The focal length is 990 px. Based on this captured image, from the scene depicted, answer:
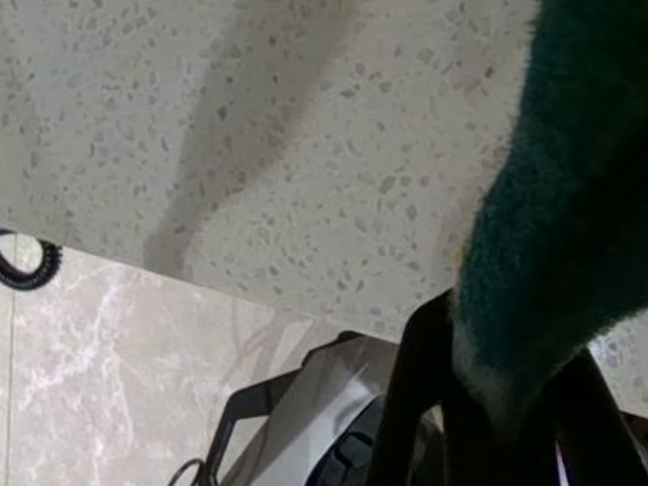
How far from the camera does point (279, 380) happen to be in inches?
42.63

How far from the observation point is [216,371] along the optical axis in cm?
137.2

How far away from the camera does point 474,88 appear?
264 millimetres

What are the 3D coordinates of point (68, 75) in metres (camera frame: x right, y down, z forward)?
(-0.081, -0.052, 0.331)

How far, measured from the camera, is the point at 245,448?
3.595 feet

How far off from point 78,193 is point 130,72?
0.044m

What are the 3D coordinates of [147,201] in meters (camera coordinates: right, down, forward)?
(-0.055, -0.012, 0.320)

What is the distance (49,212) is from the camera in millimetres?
341

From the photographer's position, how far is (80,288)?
148.1 centimetres

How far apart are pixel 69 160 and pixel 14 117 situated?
0.027m

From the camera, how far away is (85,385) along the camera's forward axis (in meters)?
1.486

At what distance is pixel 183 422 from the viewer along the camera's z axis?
1407 millimetres

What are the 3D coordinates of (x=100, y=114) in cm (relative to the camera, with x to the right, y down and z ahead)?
(-7.0, -3.9, 32.6)

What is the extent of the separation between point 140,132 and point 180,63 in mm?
26

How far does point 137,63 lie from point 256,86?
0.044m

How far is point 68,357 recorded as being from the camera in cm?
150.0
